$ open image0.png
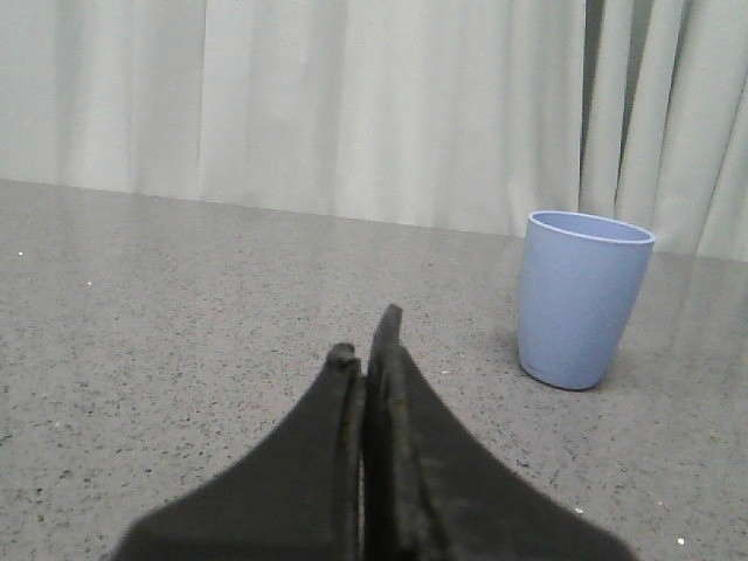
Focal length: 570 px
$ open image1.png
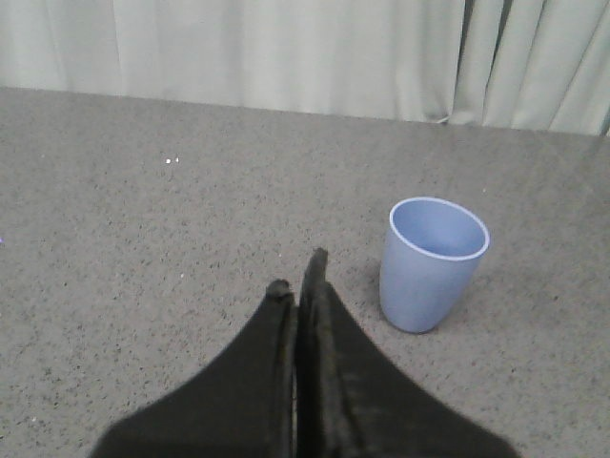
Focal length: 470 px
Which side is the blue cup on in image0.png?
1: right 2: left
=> 1
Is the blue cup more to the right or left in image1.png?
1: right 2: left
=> 1
